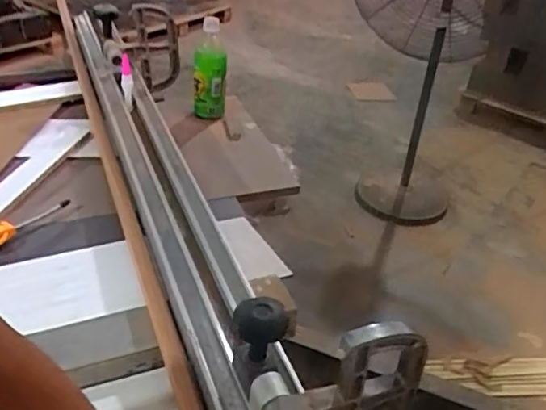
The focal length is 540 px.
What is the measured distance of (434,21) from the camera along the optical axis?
6.177ft

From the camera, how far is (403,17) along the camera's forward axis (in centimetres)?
240.7

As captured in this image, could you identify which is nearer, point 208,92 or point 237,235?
point 237,235

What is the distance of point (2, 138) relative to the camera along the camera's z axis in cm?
104.2

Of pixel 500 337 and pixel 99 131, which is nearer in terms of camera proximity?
pixel 99 131

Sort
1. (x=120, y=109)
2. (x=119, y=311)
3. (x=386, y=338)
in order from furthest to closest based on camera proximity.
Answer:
(x=120, y=109) > (x=119, y=311) > (x=386, y=338)

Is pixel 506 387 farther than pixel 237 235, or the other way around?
pixel 506 387

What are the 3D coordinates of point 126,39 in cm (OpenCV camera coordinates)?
(-29.2, -33.0, 107.8)

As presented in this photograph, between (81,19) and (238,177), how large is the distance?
61.3 cm

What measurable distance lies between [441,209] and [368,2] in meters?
0.985

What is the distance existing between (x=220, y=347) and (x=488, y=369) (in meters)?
1.365

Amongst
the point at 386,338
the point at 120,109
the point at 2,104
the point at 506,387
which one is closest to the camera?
the point at 386,338

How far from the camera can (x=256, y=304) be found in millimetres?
476

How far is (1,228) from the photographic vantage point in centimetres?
77.2

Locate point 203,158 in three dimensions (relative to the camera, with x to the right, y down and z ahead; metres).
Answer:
(-0.137, -0.092, 1.072)

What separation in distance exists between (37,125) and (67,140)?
0.282 ft

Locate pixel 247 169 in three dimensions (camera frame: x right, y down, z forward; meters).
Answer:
(-0.047, -0.067, 1.011)

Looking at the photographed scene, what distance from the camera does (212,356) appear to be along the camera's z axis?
0.548 m

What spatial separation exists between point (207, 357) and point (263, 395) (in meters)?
0.095

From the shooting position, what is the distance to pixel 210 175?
1032 millimetres

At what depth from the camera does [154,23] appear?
1097mm

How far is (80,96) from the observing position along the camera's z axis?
1.112 metres

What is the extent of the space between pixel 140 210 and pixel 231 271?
202mm
